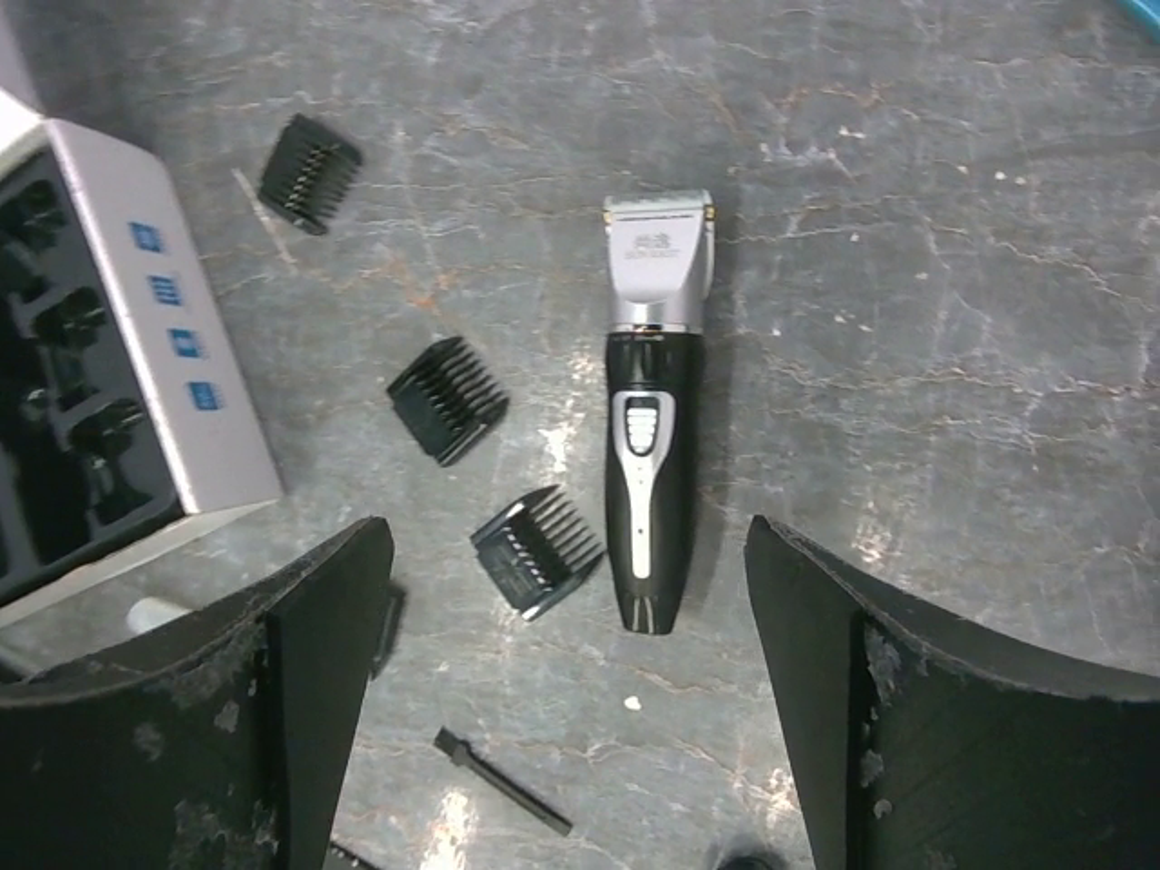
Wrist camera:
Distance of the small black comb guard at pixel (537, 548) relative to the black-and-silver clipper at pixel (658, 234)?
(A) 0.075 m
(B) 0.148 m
B
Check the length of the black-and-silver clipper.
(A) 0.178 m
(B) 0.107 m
A
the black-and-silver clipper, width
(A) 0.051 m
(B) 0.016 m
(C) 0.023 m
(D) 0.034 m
D
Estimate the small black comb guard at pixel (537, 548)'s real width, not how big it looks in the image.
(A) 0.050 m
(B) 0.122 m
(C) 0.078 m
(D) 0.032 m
A
